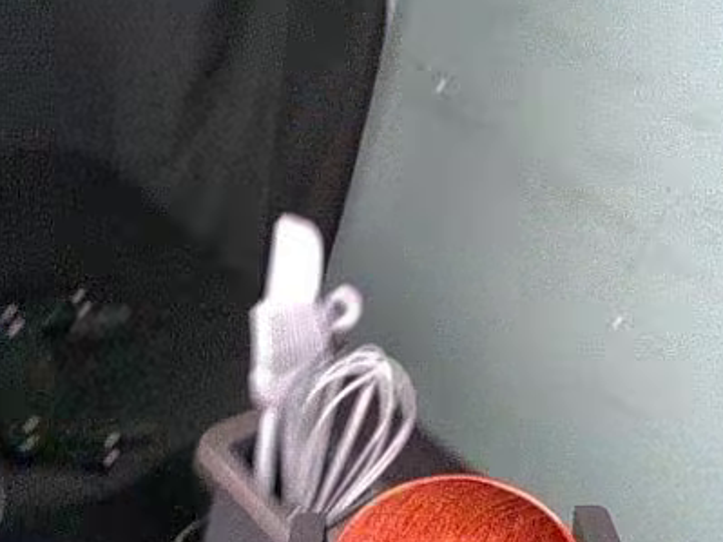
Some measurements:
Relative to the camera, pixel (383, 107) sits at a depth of 93.7 cm.
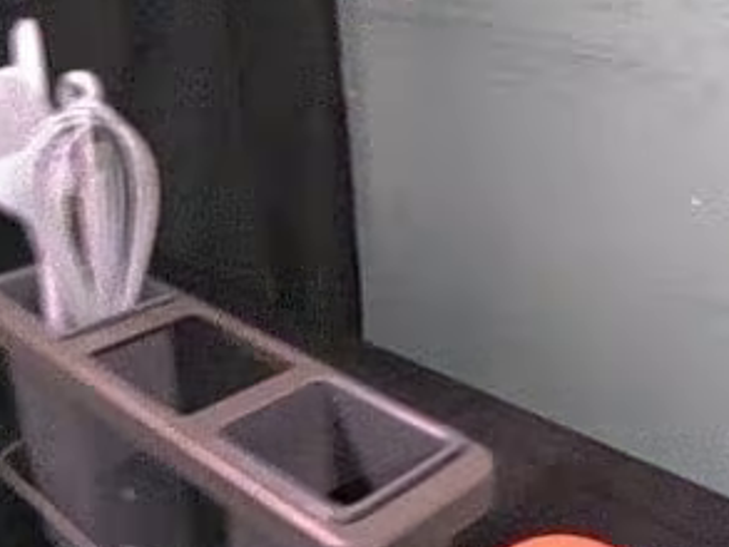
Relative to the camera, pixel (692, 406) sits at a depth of 87.7 cm.
